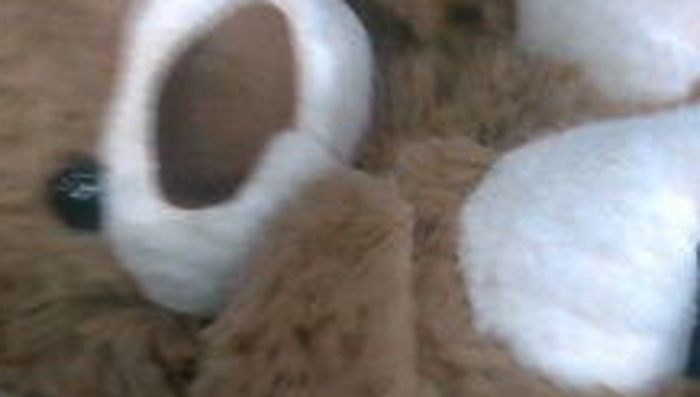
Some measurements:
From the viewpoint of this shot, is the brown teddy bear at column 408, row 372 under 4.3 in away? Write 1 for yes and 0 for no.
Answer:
1
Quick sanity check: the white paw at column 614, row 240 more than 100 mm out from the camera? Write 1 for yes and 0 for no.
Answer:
0
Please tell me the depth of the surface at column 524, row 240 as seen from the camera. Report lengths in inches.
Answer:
3.6 in
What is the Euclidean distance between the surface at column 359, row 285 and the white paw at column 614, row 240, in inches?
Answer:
1.2 in
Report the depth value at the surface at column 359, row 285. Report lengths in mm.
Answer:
88 mm
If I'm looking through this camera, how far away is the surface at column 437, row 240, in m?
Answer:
0.096 m
